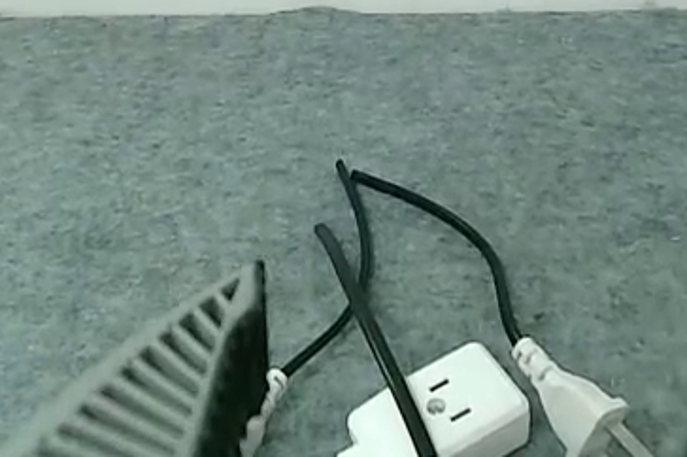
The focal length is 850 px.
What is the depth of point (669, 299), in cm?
29.8
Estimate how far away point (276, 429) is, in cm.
26.9
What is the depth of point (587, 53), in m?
0.43
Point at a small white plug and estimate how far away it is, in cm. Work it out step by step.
Pixel: (584, 416)
Edge pixels: (561, 439), (596, 386)
Size in the image = sqrt((596 - 561)**2 + (439 - 386)**2) = 64 px
True size ~ 1.9 cm
Distance = focal length * true size / size in the image = 850 * 1.9 / 64 = 25.2 cm
